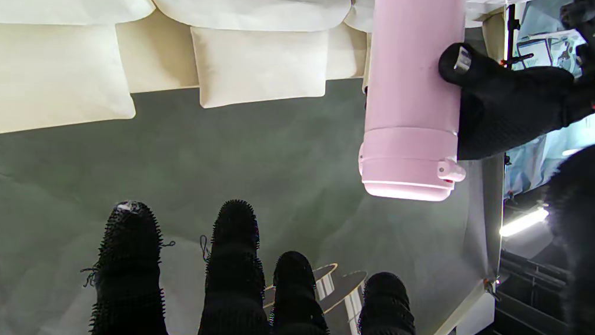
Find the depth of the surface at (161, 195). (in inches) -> 23.3 in.
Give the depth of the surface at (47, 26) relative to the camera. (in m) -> 0.460 m.
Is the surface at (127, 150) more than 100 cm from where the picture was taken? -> No.
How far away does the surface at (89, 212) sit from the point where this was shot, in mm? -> 518 mm.
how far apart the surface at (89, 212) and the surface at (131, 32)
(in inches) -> 11.9 in.
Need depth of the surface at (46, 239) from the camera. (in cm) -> 48.4 cm.
